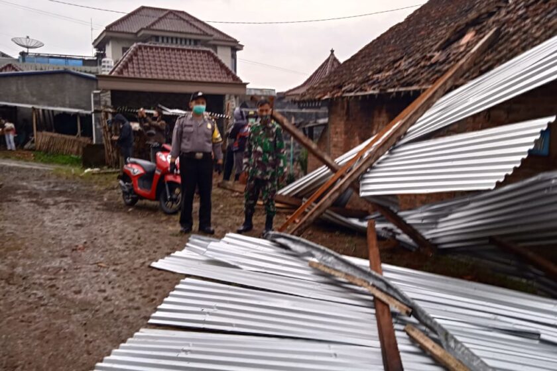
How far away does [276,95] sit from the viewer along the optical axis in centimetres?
2166

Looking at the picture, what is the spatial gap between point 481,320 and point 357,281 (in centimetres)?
80

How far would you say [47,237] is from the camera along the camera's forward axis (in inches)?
238

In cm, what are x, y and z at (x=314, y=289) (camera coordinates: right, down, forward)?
(25, 71, 333)

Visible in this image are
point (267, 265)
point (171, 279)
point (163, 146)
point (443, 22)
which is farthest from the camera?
point (443, 22)

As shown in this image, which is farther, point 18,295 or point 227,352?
point 18,295

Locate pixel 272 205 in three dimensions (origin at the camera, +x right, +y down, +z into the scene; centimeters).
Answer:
(-8, 25, 609)

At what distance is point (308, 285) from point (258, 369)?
104 cm

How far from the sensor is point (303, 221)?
15.4 feet

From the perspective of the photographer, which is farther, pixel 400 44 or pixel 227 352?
pixel 400 44

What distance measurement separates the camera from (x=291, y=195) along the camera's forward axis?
623 centimetres

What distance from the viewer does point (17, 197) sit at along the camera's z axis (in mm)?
8992

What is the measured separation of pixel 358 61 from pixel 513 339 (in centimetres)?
963

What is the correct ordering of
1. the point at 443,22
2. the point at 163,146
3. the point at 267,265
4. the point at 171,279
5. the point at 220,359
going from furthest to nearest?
the point at 443,22 > the point at 163,146 > the point at 171,279 > the point at 267,265 > the point at 220,359

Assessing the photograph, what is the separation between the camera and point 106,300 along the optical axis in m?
4.14

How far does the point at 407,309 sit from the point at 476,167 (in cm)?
110

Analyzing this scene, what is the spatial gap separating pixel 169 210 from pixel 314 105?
5.81m

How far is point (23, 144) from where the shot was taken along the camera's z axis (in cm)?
1992

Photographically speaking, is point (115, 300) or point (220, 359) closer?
point (220, 359)

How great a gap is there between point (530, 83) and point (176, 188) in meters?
5.19

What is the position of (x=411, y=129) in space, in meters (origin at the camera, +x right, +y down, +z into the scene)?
(1.31, -0.55, 4.83)

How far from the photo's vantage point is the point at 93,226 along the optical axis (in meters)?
6.76

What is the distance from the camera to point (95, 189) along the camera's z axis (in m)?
10.1
